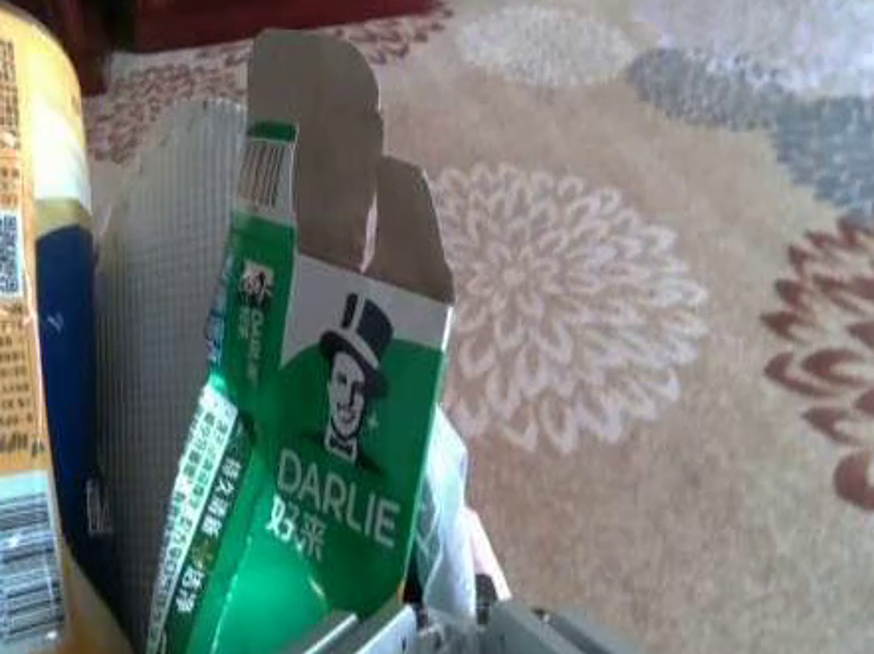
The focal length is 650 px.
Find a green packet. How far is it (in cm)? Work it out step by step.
Pixel: (292, 510)
Opposite edges: (188, 432), (420, 474)
Apparent span = √((420 - 188)² + (474 - 432)²) = 236 px
True span ≈ 5.7 cm
Depth = focal length × true span / apparent span = 650 × 5.7 / 236 = 15.7 cm
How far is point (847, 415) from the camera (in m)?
0.631
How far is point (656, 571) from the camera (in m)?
0.531
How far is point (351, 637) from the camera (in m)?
0.138
